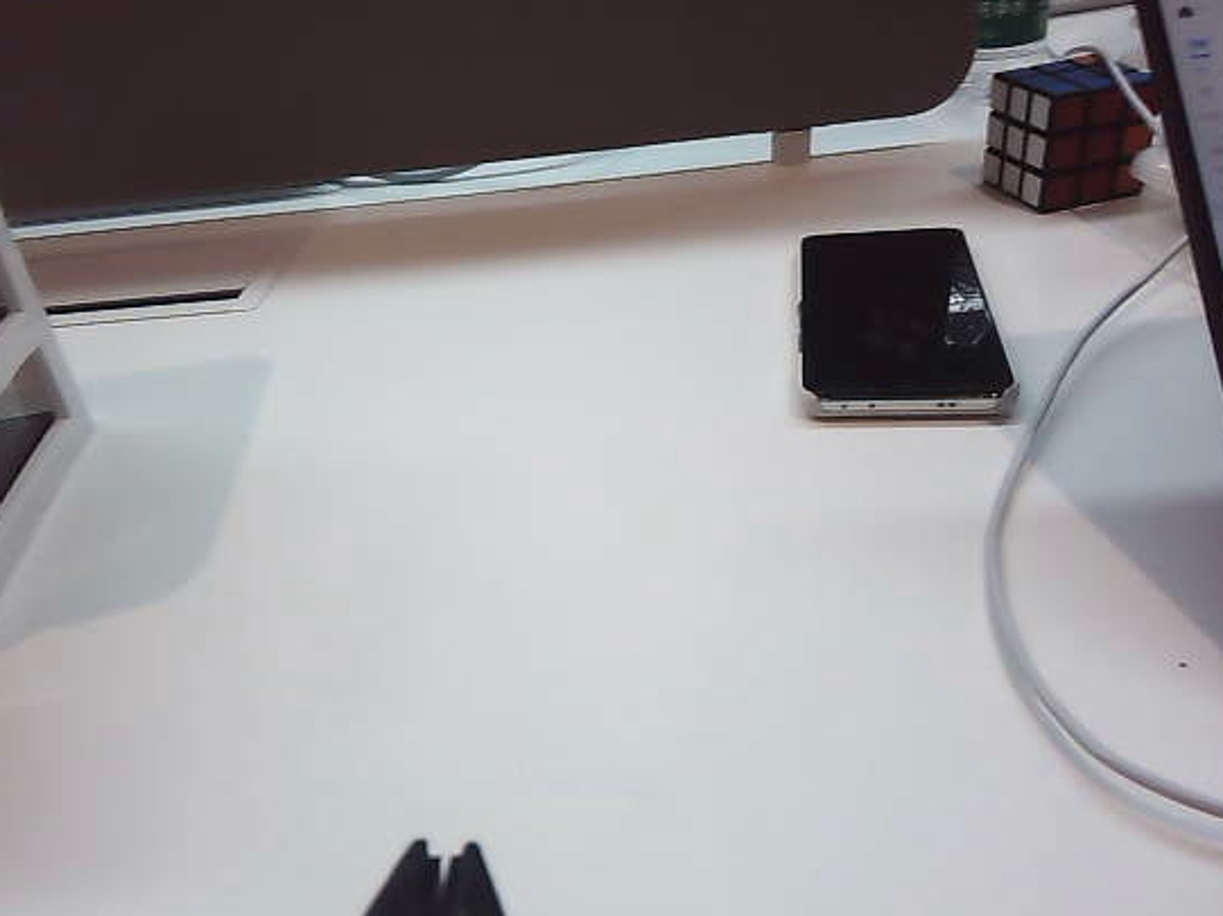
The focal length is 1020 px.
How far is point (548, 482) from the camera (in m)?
0.378
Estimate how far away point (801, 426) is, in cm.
38.9
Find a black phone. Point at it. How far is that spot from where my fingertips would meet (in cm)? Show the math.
Where the fingertips would meet: pixel (448, 885), depth: about 9.6 cm
Black phone: pixel (903, 320), depth: about 42.7 cm
Forward = object depth - fingertip depth = 42.7 - 9.6 = 33.1 cm
Right of the fingertips: about 15.7 cm
Down from the fingertips: about -10.5 cm
Distance = sqrt(forward^2 + right^2 + down^2) = sqrt(33.1^2 + 15.7^2 + (-10.5)^2) = 38.1 cm
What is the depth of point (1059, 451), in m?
0.354
